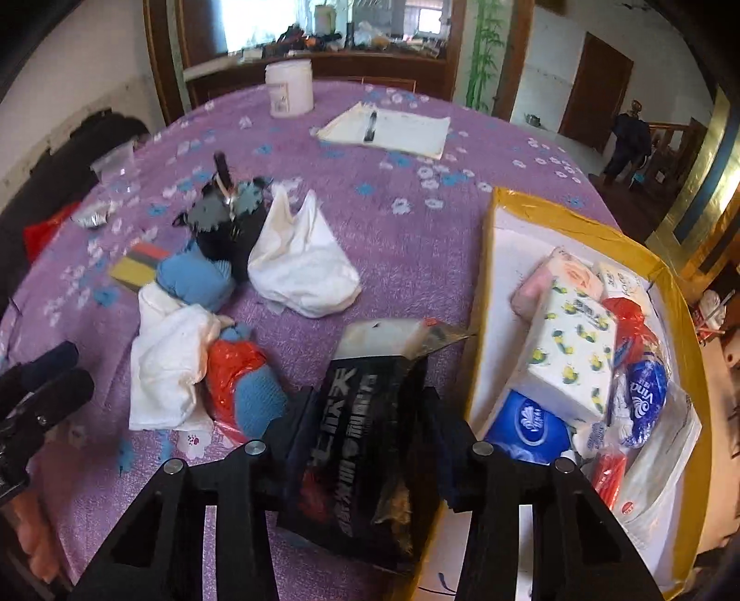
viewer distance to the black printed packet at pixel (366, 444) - 10 cm.
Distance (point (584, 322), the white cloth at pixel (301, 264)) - 17 cm.
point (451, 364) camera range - 16 cm.
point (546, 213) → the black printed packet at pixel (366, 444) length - 25 cm.
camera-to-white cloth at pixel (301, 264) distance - 17 cm.
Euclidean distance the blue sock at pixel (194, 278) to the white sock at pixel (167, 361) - 5 cm.
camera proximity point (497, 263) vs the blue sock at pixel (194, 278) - The blue sock at pixel (194, 278).
